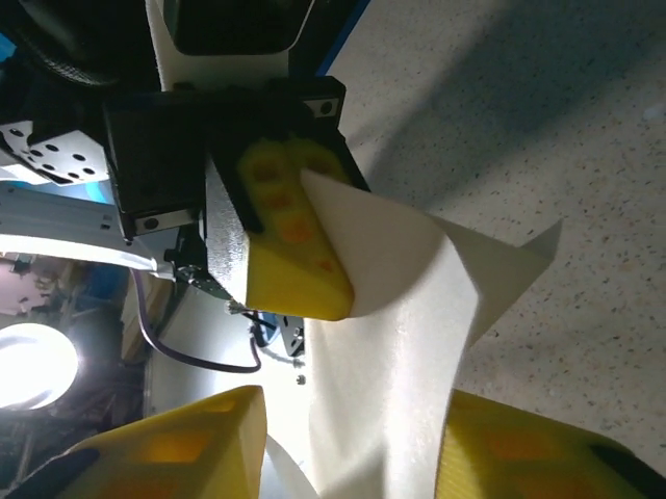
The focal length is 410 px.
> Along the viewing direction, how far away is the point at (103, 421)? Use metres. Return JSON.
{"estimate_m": 0.864}
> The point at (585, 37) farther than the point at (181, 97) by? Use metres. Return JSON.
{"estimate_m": 0.148}
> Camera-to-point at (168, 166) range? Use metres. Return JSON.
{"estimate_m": 0.149}
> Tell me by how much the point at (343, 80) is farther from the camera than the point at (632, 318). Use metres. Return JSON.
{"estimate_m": 0.351}
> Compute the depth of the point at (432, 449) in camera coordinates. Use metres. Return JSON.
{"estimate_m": 0.080}
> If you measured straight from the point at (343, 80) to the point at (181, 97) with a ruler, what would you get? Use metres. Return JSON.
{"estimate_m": 0.472}
